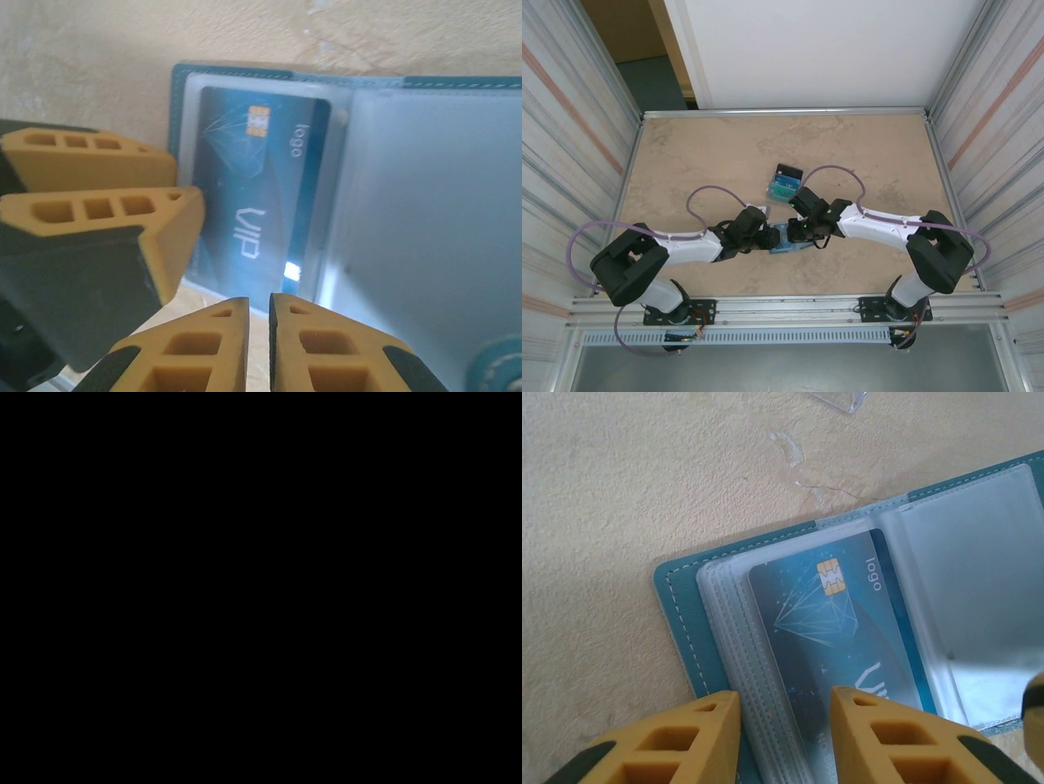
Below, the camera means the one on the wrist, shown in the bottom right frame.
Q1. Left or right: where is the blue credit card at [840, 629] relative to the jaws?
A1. right

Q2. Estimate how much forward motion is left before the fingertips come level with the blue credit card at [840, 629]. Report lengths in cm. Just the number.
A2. 1.7

